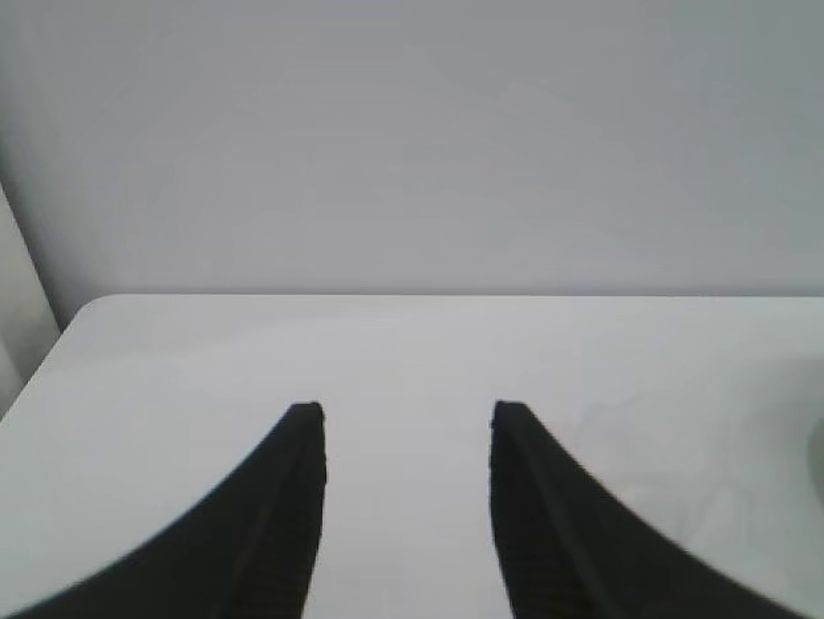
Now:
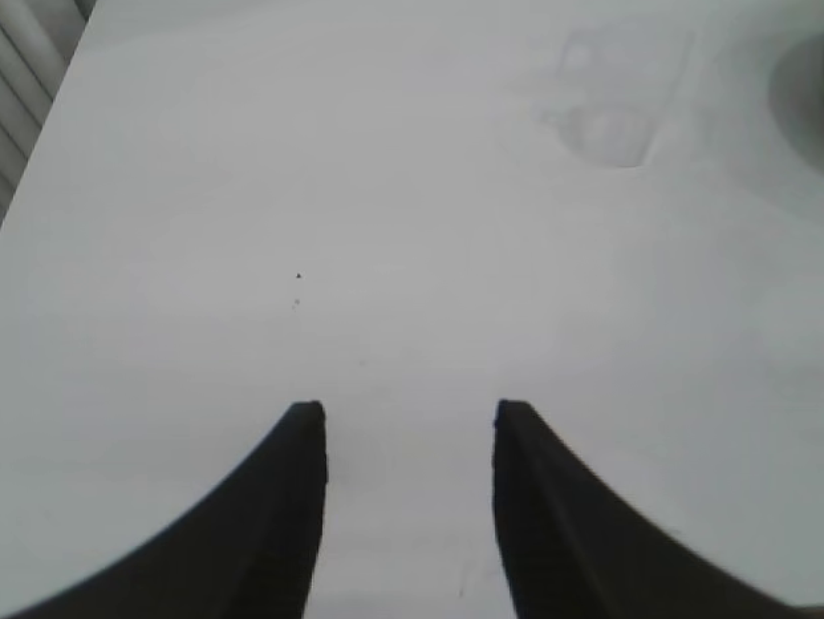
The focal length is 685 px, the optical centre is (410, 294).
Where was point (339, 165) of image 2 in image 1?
hidden
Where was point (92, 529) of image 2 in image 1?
out of view
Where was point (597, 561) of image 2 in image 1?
on the gripper
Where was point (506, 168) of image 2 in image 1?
hidden
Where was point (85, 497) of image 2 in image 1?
out of view
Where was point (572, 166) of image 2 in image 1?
hidden
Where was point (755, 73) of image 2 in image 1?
[783, 446]
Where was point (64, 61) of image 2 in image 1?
[22, 381]
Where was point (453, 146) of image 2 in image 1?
[448, 517]
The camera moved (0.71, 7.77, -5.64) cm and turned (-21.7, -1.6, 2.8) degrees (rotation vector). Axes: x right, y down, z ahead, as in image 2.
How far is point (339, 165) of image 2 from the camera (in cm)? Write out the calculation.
In image 1: hidden, so can't triangulate
Estimated depth ≈ 49.9 cm
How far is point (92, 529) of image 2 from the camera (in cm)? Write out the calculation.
In image 1: out of view, so can't triangulate
Estimated depth ≈ 35.8 cm
